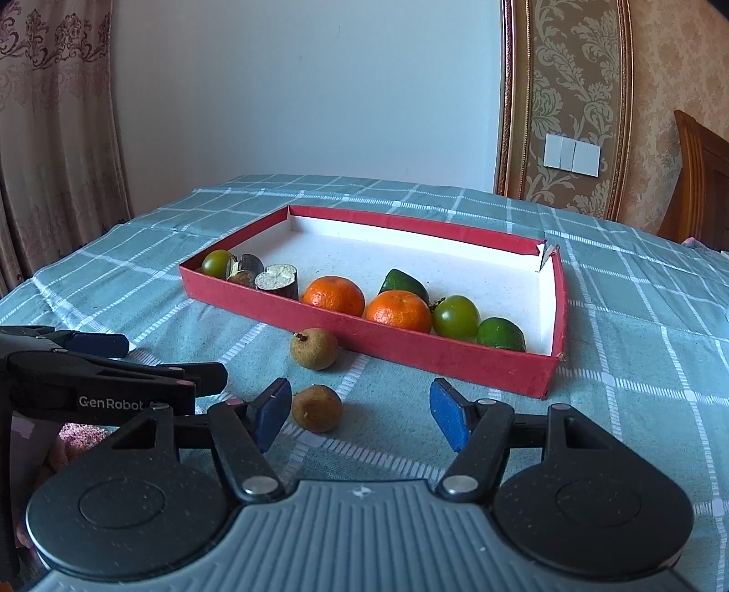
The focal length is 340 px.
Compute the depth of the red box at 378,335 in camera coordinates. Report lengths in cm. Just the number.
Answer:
21.3
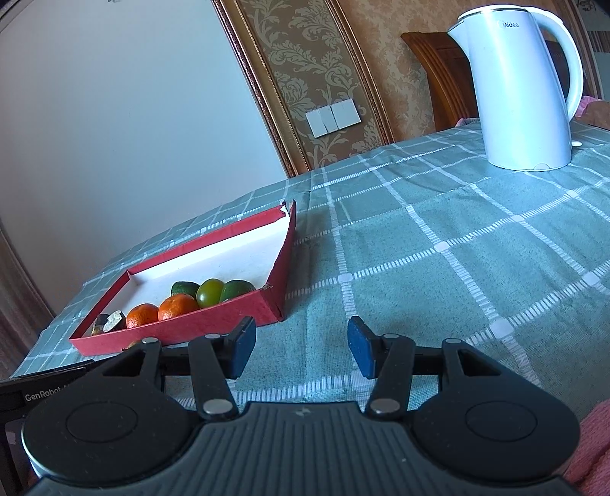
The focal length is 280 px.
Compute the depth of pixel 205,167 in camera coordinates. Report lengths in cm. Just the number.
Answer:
89.5
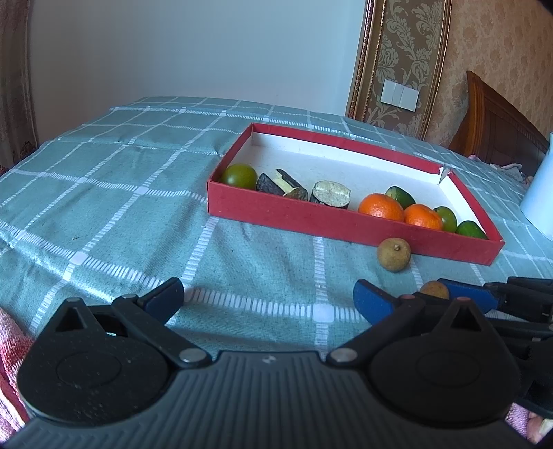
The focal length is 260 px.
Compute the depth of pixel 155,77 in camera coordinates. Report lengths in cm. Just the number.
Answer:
72.1
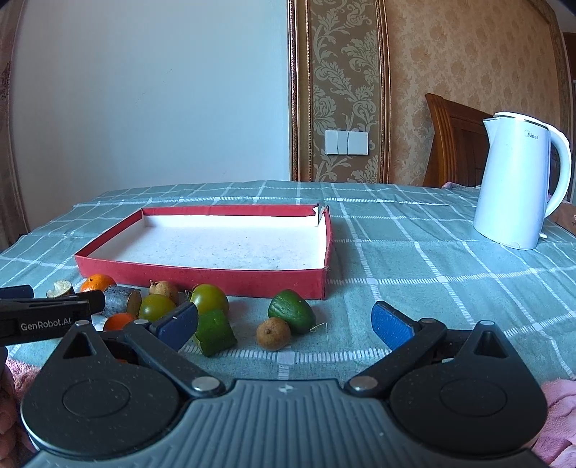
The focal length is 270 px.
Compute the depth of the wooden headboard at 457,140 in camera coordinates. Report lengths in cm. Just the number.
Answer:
96.5
